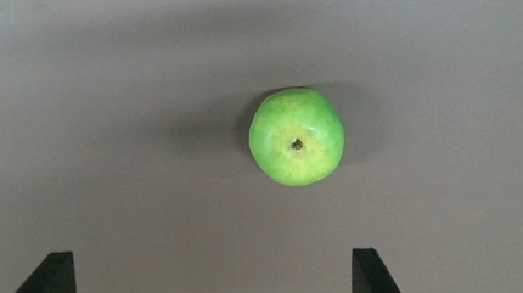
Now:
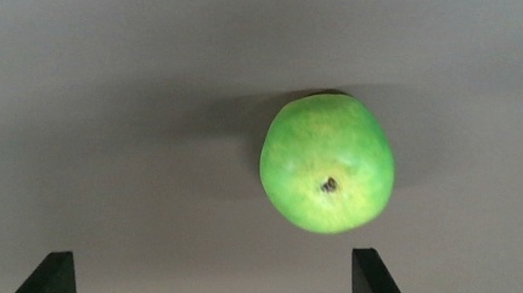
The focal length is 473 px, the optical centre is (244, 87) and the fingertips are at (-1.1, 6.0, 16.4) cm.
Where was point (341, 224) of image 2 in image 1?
[306, 173]
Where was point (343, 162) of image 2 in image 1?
[305, 126]
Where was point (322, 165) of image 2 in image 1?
[291, 129]
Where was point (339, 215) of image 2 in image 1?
[305, 166]
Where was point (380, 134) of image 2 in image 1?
[332, 110]
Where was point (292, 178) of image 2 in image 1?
[271, 139]
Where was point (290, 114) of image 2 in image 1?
[269, 100]
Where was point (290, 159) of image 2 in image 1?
[269, 126]
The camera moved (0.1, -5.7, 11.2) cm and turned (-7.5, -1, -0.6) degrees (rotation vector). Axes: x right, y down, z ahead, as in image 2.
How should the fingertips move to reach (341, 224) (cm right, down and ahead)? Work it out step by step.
Same point in image 1: (306, 173)
Lens distortion: small
With the camera's turn undone = (306, 173) rotated by (7.5, 1, 0.6) degrees = (313, 111)
Disparity in y = 111 - 224 = -113 px
Pixels from centre = 111 - 87 = 24 px
Depth = (focal length * move down - pixels from centre * move ahead) / disparity = (473 * (-5.7) - 24 * 11.2) / (-113) = (-2696.1 - 268.8) / (-113) = -2964.9 / (-113) = 26.2 cm
Right of the camera = (x - centre x) * depth / focal length = (341 - 244) * 26.2 / 473 = 5.4 cm
Down from the camera = (y - centre y) * depth / focal length = (224 - 87) * 26.2 / 473 = 7.6 cm
Offset = (right, down, depth) - fingertips = (5.4, 7.6, 26.2) - (-1.1, 6.0, 16.4) = (6.5, 1.6, 9.8) cm
Between the fingers? no
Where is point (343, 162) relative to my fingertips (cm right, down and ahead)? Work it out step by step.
Same point in image 1: (305, 126)
Lens distortion: small
With the camera's turn undone = (305, 126) rotated by (7.5, 1, 0.6) degrees = (313, 65)
Disparity in y = 65 - 162 = -97 px
Pixels from centre = 65 - 87 = -22 px
Depth = (focal length * move down - pixels from centre * move ahead) / disparity = (473 * (-5.7) - (-22) * 11.2) / (-97) = (-2696.1 - (-246.4)) / (-97) = -2449.7 / (-97) = 25.3 cm
Right of the camera = (x - centre x) * depth / focal length = (343 - 244) * 25.3 / 473 = 5.3 cm
Down from the camera = (y - centre y) * depth / focal length = (162 - 87) * 25.3 / 473 = 4.0 cm
Offset = (right, down, depth) - fingertips = (5.3, 4.0, 25.3) - (-1.1, 6.0, 16.4) = (6.4, -2.0, 8.9) cm
Between the fingers? no
